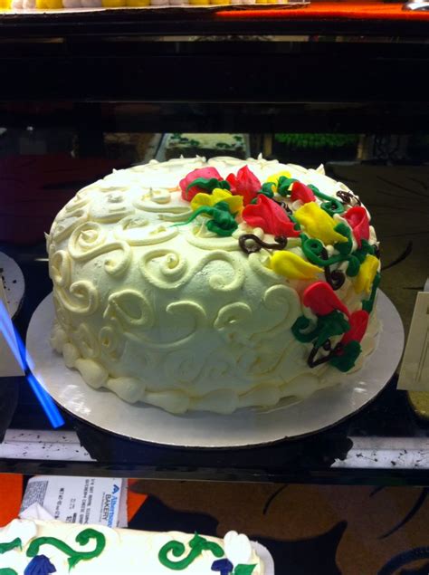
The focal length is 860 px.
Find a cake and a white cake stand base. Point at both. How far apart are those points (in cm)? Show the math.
Cake: pixel (214, 284), depth ~ 53.6 cm
White cake stand base: pixel (208, 422), depth ~ 56.0 cm
Offset across the image ~ 9.0 cm
Depth offset = 56.0 - 53.6 = 2.4 cm
Distance = sqrt(offset across the image**2 + depth offset**2) = sqrt(9.0**2 + 2.4**2) = 9.3 cm
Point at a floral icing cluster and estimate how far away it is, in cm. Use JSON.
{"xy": [305, 233], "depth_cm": 56.2}
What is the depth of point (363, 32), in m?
0.563
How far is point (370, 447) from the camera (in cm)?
53.7
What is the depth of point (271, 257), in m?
0.544
